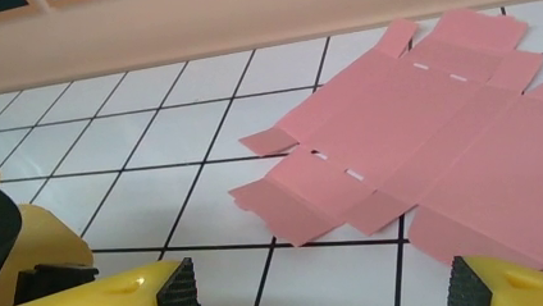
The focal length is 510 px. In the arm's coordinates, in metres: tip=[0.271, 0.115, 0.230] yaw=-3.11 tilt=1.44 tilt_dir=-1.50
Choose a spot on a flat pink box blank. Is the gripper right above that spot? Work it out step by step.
Flat pink box blank: at (491, 146)
Where the gripper would land: below the image
Offset right in the image ≈ 0.076 m
Offset up in the image ≈ 0.248 m
Image right, in the arm's axes = (cos(yaw), sin(yaw)) = (cos(-3.11), sin(-3.11)) = (-1.000, -0.032)
Image up, in the arm's axes = (-sin(yaw), cos(yaw)) = (0.032, -1.000)
Move = offset right · image right + offset up · image up = 0.076 · (-1.000, -0.032) + 0.248 · (0.032, -1.000) = (-0.068, -0.250) m
New position = tip + move = (0.271, 0.115) + (-0.068, -0.250) = (0.203, -0.135) m
Length of the move = √((-0.068)² + (-0.250)²) = 0.259 m
Lined up (within 0.02 m)? 0.259 ≥ 0.02, so no
